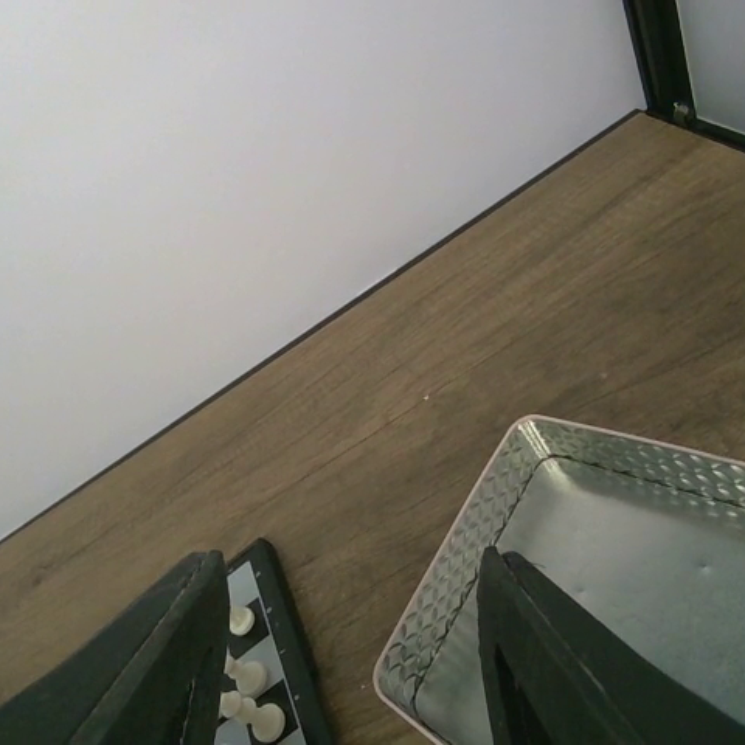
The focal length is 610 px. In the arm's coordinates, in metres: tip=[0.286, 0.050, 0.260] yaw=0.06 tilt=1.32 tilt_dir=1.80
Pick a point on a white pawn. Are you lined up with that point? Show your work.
White pawn: at (249, 675)
Going straight down, the gripper lands: below the image
Offset right in the image ≈ -0.208 m
Offset up in the image ≈ 0.098 m
Image right, in the arm's axes = (cos(yaw), sin(yaw)) = (cos(0.06), sin(0.06)) = (0.998, 0.060)
Image up, in the arm's axes = (-sin(yaw), cos(yaw)) = (-0.060, 0.998)
Move = offset right × image right + offset up × image up = -0.208 × (0.998, 0.060) + 0.098 × (-0.060, 0.998) = (-0.213, 0.085) m
New position = tip + move = (0.286, 0.050) + (-0.213, 0.085) = (0.073, 0.135) m
Length of the move = √((-0.213)² + 0.085²) = 0.229 m
Lined up (within 0.02 m)? 0.229 ≥ 0.02, so no
